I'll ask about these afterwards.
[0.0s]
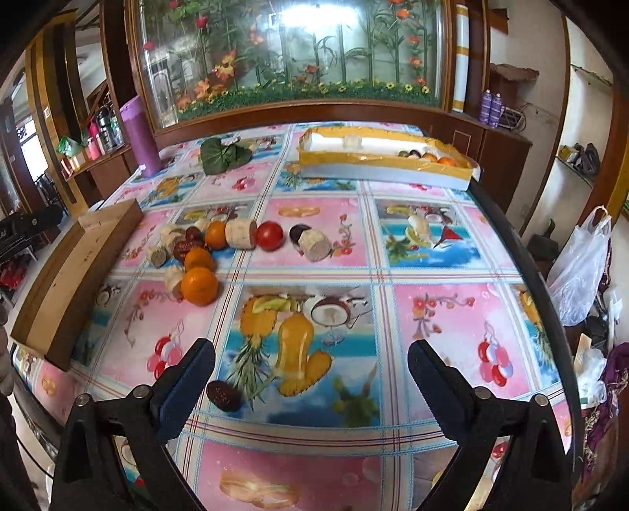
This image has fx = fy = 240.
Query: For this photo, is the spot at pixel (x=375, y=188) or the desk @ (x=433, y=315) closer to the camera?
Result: Pretty sure it's the desk @ (x=433, y=315).
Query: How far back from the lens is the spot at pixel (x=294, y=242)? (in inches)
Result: That's 10.2 in.
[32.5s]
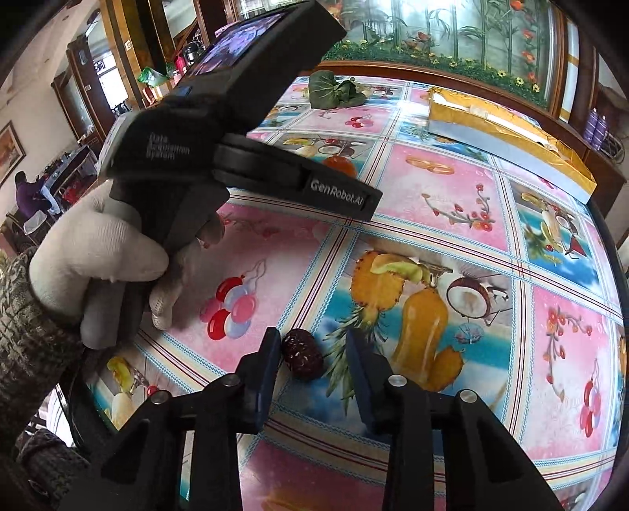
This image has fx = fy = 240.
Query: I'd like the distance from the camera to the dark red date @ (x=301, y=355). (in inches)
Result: The depth is 4.5 in.
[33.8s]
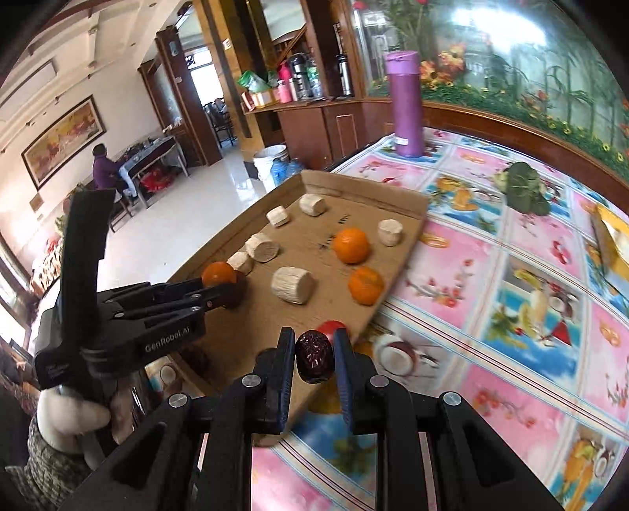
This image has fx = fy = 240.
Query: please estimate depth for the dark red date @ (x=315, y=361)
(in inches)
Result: Roughly 4.3 in.
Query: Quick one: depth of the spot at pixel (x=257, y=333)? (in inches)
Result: It's 8.5 in away.
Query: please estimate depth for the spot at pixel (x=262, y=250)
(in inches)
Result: Somewhere near 10.4 in.
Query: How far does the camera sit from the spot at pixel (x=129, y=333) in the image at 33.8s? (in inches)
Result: 3.9 in.
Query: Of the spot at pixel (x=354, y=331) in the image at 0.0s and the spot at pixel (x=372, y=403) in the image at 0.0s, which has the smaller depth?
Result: The spot at pixel (x=372, y=403) in the image at 0.0s, I think.
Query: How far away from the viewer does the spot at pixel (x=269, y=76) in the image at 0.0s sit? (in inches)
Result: Close to 39.6 in.
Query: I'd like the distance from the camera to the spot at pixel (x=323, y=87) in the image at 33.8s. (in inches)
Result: Depth: 48.7 in.
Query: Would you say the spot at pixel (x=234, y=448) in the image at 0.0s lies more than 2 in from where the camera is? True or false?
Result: true
